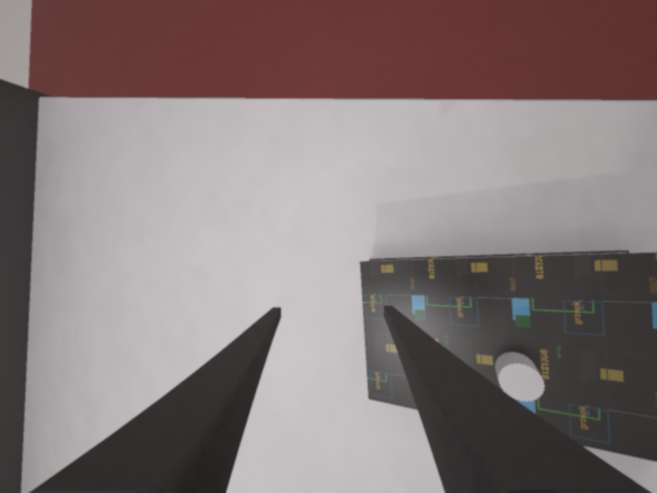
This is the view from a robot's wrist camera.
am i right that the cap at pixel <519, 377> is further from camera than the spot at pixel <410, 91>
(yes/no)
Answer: No.
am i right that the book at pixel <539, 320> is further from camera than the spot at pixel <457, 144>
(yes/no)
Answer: No.
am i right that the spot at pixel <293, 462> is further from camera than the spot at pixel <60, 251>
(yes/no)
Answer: No.
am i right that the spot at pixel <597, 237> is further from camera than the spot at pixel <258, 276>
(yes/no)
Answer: No.
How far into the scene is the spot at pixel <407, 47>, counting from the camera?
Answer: 108.8 cm.
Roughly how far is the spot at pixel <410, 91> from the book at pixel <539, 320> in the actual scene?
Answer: 117.0 cm.
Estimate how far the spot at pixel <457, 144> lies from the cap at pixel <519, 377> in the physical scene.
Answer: 17.0 cm.
